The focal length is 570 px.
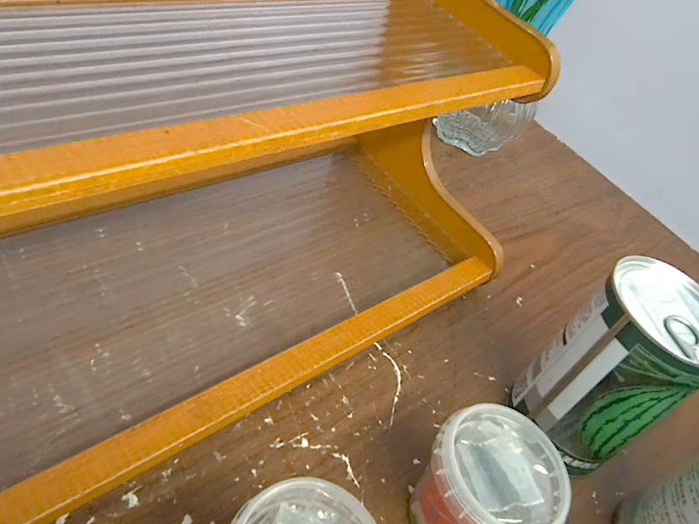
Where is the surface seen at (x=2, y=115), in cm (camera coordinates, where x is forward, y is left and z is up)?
(20.5, 12.9, 5.1)

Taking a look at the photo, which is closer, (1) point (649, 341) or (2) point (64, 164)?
(2) point (64, 164)

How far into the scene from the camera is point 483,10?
399 mm

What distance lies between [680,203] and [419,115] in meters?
0.519

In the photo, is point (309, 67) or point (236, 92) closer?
point (236, 92)

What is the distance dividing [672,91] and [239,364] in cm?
59.2

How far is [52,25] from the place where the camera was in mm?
254

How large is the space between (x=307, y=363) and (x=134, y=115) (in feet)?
0.555

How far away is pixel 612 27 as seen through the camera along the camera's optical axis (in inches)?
27.53

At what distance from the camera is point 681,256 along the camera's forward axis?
61.9 cm

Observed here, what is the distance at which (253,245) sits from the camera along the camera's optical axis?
16.36 inches

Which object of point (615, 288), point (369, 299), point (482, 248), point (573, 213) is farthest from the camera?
point (573, 213)

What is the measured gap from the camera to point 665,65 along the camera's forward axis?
0.672 m

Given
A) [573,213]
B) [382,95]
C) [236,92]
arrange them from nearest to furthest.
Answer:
[236,92] < [382,95] < [573,213]

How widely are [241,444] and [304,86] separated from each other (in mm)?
185

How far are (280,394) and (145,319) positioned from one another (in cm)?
9.5

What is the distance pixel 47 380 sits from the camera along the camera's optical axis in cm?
29.9

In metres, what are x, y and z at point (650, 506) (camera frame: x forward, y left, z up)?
(0.326, -0.166, -0.128)

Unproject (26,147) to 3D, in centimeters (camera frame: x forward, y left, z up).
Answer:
(19.8, 11.5, 3.8)

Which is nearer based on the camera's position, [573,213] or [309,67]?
[309,67]

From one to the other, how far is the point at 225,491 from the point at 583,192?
0.505 metres

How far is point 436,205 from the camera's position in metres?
0.470

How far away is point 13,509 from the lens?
237 millimetres
